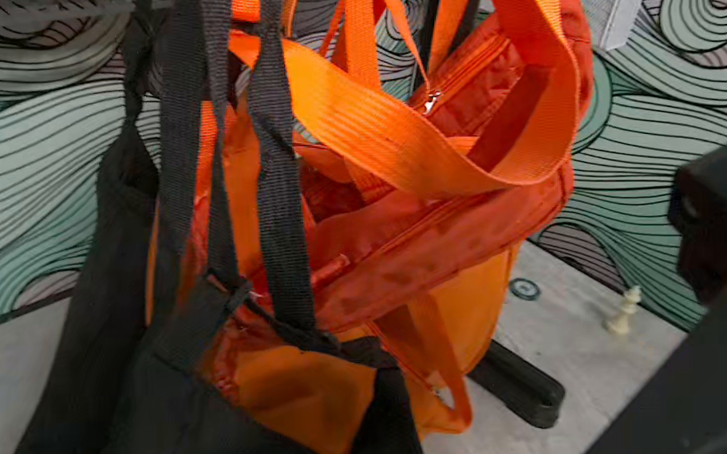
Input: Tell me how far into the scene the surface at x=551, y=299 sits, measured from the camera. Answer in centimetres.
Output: 72.3
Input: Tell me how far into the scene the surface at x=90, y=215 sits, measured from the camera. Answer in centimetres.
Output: 63.4
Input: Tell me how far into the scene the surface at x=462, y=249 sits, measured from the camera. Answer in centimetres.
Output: 30.2
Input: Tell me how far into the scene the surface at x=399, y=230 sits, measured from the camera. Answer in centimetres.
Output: 30.8
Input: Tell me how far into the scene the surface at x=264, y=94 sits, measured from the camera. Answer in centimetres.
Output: 25.9
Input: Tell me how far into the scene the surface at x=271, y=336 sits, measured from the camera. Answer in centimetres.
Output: 31.6
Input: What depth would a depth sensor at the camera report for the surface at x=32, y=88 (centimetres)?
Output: 52.6
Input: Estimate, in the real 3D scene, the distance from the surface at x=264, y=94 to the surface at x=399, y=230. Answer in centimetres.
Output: 10.5
